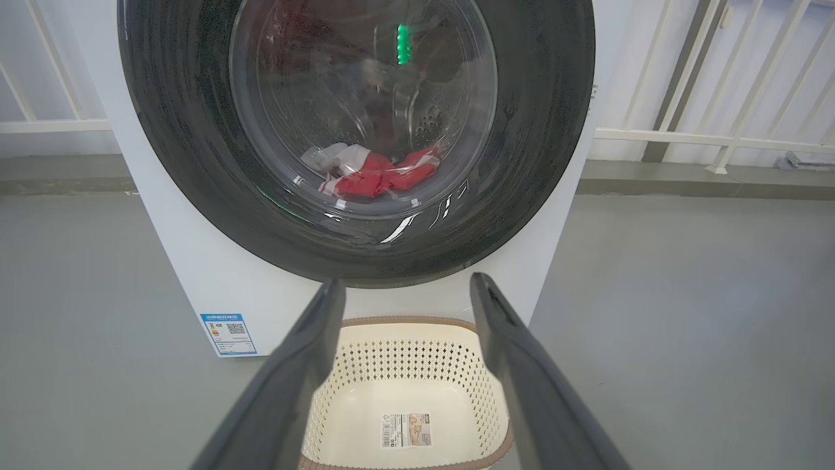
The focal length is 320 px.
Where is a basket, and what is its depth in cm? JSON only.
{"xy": [404, 365], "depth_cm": 55.4}
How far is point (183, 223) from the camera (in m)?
0.416
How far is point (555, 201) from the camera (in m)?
0.456
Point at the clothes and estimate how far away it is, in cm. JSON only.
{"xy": [376, 176], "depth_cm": 48.1}
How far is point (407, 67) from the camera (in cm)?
39.0
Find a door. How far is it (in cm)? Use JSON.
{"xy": [195, 164], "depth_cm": 35.3}
